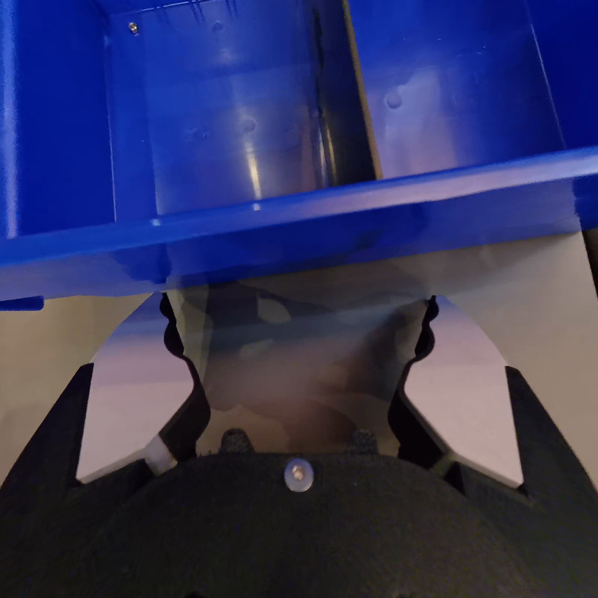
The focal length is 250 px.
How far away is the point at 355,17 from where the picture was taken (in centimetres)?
15.7

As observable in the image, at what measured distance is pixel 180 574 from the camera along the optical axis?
39 mm

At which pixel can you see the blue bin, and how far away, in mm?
[323,207], 43 mm

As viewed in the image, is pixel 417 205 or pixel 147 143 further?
pixel 147 143

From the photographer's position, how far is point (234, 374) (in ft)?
0.456

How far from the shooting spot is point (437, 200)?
43 mm

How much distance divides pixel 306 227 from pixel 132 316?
8.6 centimetres

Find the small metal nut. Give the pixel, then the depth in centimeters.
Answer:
(132, 27), 16.1 centimeters

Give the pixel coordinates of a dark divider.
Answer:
(343, 97)

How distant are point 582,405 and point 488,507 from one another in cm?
13.4

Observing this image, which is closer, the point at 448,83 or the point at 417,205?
the point at 417,205

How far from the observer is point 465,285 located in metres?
0.138

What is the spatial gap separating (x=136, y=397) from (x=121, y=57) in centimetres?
21.5

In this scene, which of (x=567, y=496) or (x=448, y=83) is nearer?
(x=567, y=496)

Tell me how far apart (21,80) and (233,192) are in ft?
0.316

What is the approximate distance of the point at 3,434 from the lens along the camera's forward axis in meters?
0.141

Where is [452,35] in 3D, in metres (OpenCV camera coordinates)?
(0.093, -0.159, 0.152)

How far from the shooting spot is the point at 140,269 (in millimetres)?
65

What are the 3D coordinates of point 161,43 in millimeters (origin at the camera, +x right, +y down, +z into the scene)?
(-88, -164, 161)

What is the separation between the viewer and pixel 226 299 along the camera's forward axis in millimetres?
144
